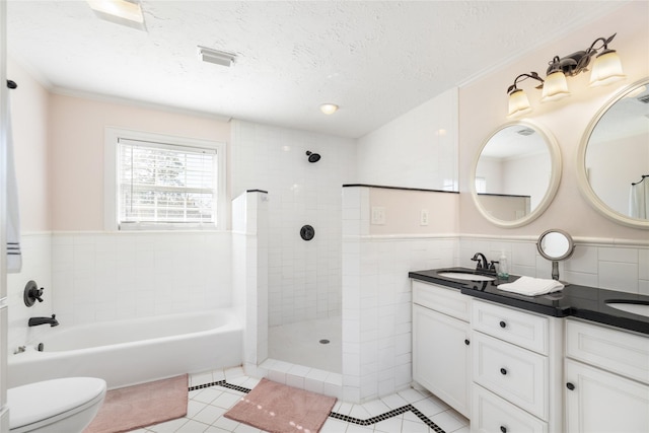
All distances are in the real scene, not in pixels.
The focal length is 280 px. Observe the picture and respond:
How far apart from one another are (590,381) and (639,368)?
0.61 feet

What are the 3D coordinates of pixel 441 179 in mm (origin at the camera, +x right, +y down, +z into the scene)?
(1080, -337, 2625)

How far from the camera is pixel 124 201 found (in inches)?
113

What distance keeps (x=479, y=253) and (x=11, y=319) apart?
345cm

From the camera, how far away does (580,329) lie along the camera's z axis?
121cm

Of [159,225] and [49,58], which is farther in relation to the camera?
[159,225]

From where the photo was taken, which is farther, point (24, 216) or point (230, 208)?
point (230, 208)

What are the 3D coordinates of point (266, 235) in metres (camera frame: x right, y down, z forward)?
(-0.51, 0.17, 2.49)

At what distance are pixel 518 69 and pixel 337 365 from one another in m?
2.66

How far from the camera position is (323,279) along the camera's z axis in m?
3.72

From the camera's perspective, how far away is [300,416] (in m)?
1.88

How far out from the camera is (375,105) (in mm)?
2896

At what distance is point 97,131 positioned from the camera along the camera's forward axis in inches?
108

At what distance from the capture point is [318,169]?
3740mm

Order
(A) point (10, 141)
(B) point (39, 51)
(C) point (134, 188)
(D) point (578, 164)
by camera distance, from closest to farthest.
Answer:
1. (A) point (10, 141)
2. (D) point (578, 164)
3. (B) point (39, 51)
4. (C) point (134, 188)

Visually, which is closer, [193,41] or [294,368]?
[193,41]

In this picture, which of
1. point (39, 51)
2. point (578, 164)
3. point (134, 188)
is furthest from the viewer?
point (134, 188)

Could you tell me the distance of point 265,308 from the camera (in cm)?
246

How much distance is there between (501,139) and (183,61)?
246 cm

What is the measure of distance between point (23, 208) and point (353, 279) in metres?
2.56

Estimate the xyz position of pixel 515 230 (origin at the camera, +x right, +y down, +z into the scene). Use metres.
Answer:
(1.37, 0.10, 2.04)

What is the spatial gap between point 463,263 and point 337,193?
191 cm

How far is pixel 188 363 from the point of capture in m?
2.39
